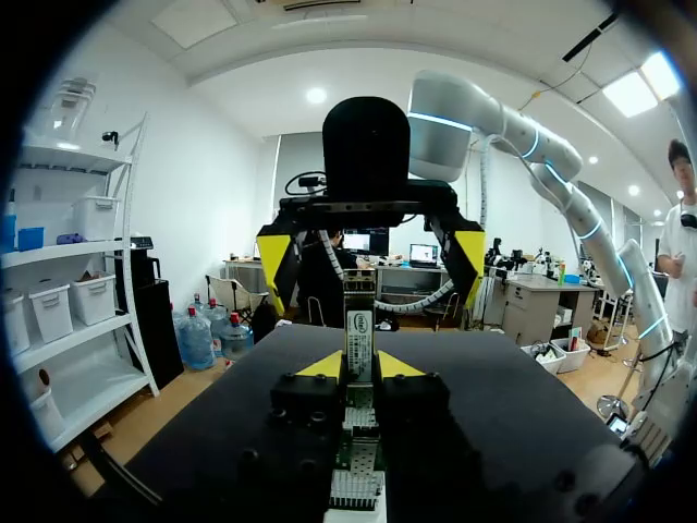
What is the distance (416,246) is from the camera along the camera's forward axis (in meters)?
2.696

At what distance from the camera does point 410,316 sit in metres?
2.986

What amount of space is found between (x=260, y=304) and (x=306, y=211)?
2198 millimetres

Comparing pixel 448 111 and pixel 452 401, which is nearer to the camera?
pixel 448 111

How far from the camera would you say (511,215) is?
2658mm

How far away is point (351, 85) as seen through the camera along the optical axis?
1739 mm

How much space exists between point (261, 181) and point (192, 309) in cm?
228.7

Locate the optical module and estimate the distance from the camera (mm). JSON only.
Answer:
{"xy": [359, 327], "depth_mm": 111}

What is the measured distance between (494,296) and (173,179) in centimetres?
330.6

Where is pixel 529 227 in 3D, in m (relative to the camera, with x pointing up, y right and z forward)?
(0.571, 2.473, 2.618)

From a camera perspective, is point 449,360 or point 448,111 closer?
point 448,111

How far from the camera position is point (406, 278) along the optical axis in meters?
2.847

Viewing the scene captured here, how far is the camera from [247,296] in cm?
192.9

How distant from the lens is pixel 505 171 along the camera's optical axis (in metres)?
2.594

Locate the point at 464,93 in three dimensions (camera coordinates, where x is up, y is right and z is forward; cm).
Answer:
(23.3, 14.1, 21.8)

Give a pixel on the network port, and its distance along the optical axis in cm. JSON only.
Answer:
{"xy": [363, 455], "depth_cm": 9.2}

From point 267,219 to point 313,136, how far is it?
4.507 ft

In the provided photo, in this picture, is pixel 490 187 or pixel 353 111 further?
pixel 490 187

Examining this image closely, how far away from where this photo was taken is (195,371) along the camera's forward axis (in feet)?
4.286
